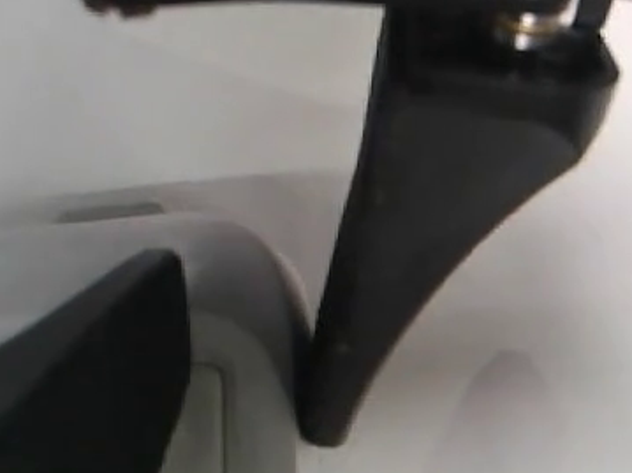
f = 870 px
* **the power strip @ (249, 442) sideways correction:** Left 0.023 m.
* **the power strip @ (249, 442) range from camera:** 0.115 m.
